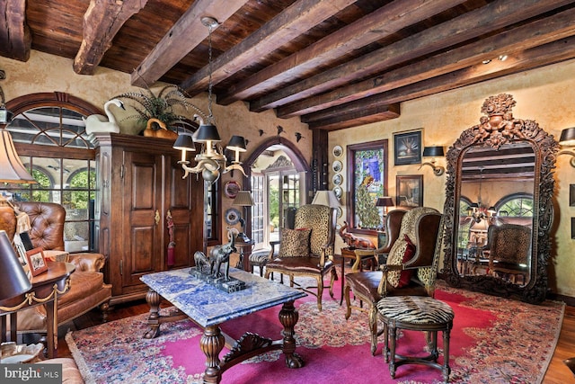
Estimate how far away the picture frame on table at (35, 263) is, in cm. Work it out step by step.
Opposite edges: (33, 248), (40, 274)
Real size ≈ 16.8 cm
Size in the image = sqrt((40 - 33)^2 + (274 - 248)^2) = 27 px
Focal length ≈ 300 px
Depth = focal length * real size / size in the image = 300 * 16.8 / 27 = 186.7 cm
